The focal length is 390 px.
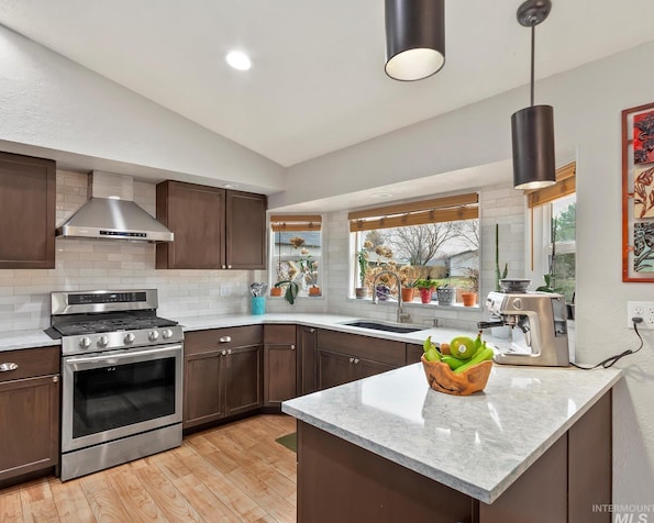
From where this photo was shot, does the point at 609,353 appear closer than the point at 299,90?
Yes

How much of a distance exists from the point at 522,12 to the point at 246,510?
281 centimetres

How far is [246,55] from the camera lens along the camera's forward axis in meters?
2.29

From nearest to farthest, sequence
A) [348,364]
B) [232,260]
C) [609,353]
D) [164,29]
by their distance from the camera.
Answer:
[609,353], [164,29], [348,364], [232,260]

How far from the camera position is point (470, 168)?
240 centimetres

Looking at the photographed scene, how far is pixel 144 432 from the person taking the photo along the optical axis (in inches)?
109

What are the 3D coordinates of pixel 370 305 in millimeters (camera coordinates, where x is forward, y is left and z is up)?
(3748, -421, -429)

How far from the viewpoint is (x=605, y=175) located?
1857 mm

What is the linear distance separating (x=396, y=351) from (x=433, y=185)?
124 centimetres

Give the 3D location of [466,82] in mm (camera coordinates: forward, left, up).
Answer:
(2174, -774, 991)

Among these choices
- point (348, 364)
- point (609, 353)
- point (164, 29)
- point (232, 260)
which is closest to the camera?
point (609, 353)

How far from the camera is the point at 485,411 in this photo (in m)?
1.26

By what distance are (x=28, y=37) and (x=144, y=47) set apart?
2.45ft

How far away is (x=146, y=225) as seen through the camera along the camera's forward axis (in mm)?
3042

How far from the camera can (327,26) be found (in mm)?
2011

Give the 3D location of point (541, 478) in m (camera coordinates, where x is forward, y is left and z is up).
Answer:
(1.12, -0.62, -0.62)

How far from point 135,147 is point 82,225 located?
2.20 ft

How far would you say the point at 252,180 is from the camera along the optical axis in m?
3.53

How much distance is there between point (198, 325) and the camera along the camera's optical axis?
3138 millimetres

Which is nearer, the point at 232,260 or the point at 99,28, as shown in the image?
the point at 99,28

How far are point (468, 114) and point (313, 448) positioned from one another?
2.07 meters

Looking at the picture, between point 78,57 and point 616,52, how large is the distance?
3034 mm

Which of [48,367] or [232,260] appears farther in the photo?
[232,260]
